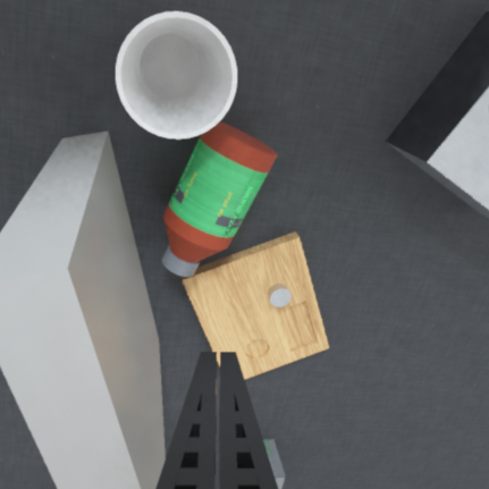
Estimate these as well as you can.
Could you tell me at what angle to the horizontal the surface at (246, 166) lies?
7 deg.
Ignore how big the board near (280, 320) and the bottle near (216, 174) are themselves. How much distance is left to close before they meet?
20 mm.
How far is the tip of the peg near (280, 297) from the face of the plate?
9 mm.
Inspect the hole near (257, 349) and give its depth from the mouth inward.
4 mm.
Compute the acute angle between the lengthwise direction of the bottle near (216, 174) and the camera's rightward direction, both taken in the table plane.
62 deg.
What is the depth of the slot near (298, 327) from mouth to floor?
5 mm.
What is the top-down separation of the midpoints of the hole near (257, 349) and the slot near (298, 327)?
48 mm.
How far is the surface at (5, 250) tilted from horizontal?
90 deg.
